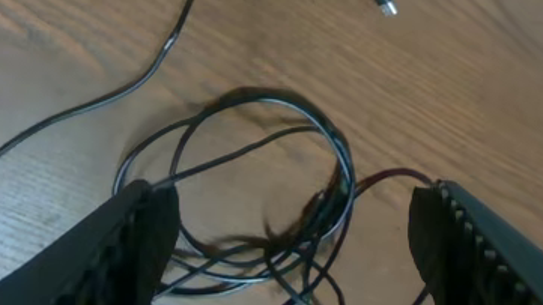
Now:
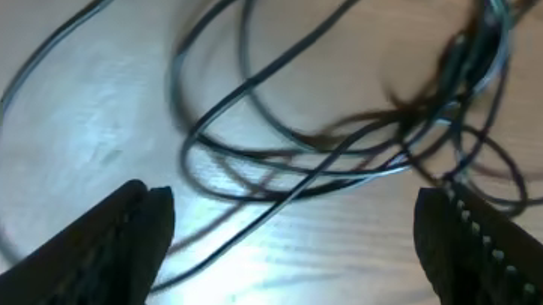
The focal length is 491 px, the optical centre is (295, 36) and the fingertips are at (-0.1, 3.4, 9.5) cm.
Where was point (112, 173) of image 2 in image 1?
[48, 232]
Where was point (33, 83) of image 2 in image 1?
[24, 146]
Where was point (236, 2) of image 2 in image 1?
[181, 127]
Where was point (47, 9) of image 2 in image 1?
[57, 99]
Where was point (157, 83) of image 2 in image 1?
[109, 171]
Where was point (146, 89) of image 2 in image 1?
[99, 175]
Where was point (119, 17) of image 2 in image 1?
[103, 117]
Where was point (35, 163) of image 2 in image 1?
out of view
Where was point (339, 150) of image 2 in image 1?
[218, 257]
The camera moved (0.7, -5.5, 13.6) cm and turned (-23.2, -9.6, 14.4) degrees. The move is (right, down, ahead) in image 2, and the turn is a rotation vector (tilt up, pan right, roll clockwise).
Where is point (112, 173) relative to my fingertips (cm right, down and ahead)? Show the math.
In image 1: (48, 232)
Lens distortion: small
Without the rotation = (48, 232) rotated by (23.2, 9.6, -14.4) degrees = (185, 57)
Shift in y = 57 - 173 = -116 px
Pixels from centre = 57 - 36 = 21 px
Depth = (focal length * move down - pixels from centre * move ahead) / shift = (491 * (-5.5) - 21 * 13.6) / (-116) = (-2700.5 - 285.6) / (-116) = -2986.1 / (-116) = 25.7 cm
Right of the camera = (x - centre x) * depth / focal length = (112 - 295) * 25.7 / 491 = -9.6 cm
Down from the camera = (y - centre y) * depth / focal length = (173 - 36) * 25.7 / 491 = 7.2 cm
From the fingertips = (right, down, depth) - fingertips = (-9.6, 7.2, 25.7) - (-0.1, 3.4, 9.5) = (-9.5, 3.8, 16.2) cm
Would the fingertips close on that exact spot? no
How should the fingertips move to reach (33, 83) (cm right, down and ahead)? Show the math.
In image 1: (24, 146)
Lens distortion: small
Without the rotation = (24, 146) rotated by (23.2, 9.6, -14.4) degrees = (137, -6)
Shift in x = 137 - 33 = 104 px
Pixels from centre = 137 - 295 = -158 px
Depth = (focal length * move right - pixels from centre * move ahead) / shift = (491 * 0.7 - (-158) * 13.6) / 104 = (343.7 - (-2148.8)) / 104 = 2492.5 / 104 = 24.0 cm
Right of the camera = (x - centre x) * depth / focal length = (33 - 295) * 24.0 / 491 = -12.8 cm
Down from the camera = (y - centre y) * depth / focal length = (83 - 36) * 24.0 / 491 = 2.3 cm
From the fingertips = (right, down, depth) - fingertips = (-12.8, 2.3, 24.0) - (-0.1, 3.4, 9.5) = (-12.7, -1.1, 14.5) cm
Would the fingertips close on that exact spot? no
